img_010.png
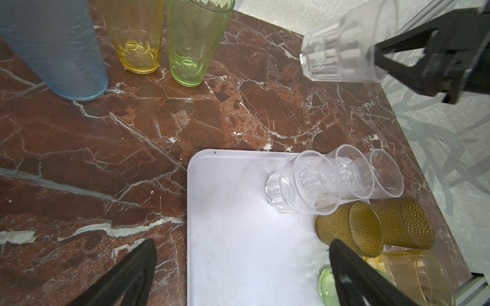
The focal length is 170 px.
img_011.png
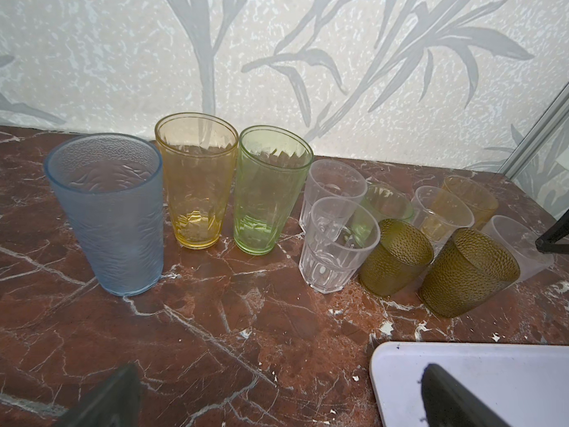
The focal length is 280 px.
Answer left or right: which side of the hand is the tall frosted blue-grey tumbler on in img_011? left
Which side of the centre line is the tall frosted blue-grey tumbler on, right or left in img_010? left
